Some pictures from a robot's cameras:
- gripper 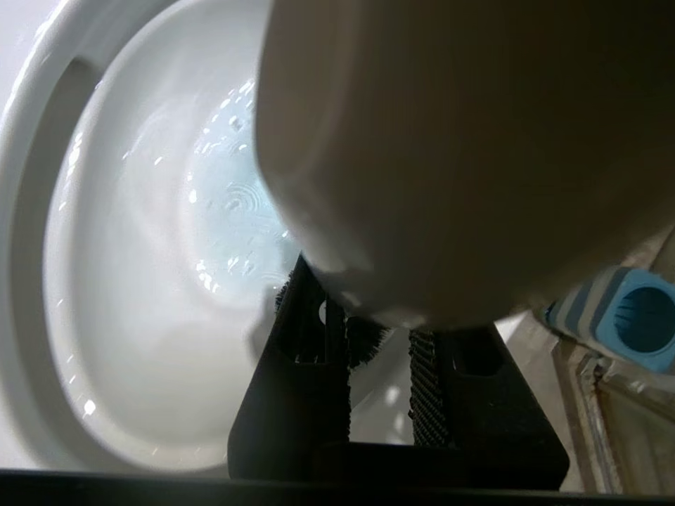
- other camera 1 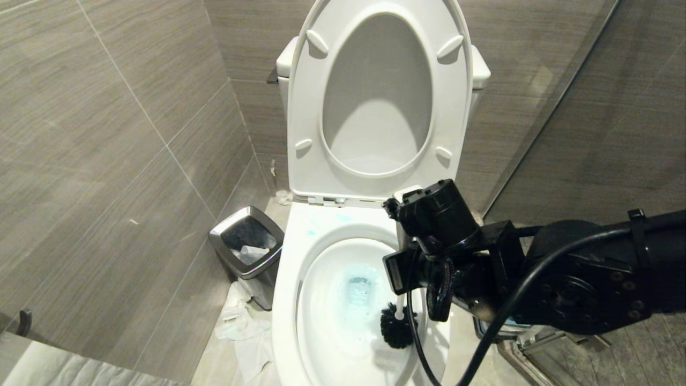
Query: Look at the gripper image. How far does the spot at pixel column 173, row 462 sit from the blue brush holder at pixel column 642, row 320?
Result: I'd say 55.5 centimeters.
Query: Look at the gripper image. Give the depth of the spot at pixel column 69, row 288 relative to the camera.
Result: Its depth is about 34.2 centimeters.
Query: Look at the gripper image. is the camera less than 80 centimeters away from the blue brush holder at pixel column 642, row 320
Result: yes
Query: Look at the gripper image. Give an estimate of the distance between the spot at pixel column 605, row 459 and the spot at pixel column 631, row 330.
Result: Approximately 26.9 centimeters.
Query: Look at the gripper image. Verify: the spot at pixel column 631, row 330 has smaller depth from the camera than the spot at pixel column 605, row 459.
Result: yes
